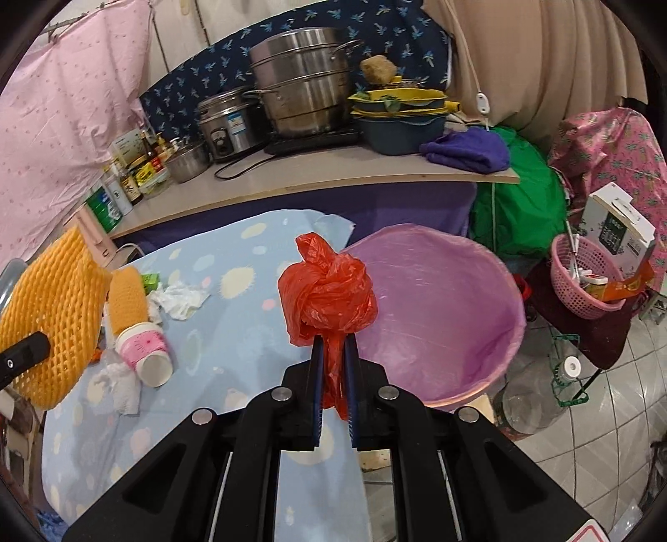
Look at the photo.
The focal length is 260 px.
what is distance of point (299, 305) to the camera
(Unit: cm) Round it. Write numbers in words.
Eleven centimetres
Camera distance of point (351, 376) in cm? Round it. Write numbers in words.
Nine centimetres
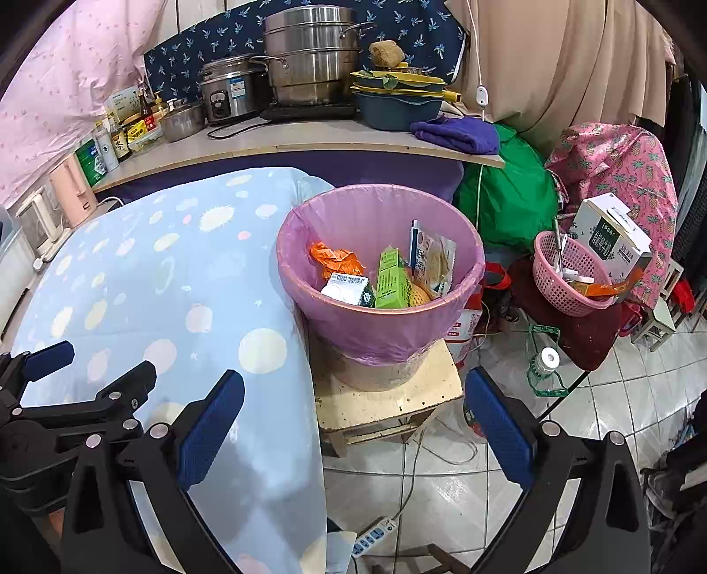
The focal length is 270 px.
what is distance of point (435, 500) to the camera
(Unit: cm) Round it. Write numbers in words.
Sixty-eight centimetres
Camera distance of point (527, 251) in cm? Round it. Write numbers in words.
Sixty-seven centimetres
